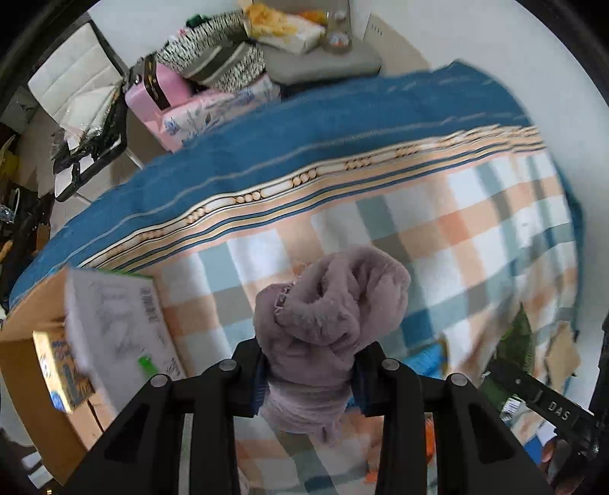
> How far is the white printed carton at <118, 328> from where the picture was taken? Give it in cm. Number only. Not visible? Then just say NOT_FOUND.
11.0
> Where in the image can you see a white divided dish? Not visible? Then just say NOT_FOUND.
NOT_FOUND
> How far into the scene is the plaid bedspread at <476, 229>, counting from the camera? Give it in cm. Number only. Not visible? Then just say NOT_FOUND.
17.8
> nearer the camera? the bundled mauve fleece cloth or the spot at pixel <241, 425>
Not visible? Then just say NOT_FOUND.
bundled mauve fleece cloth
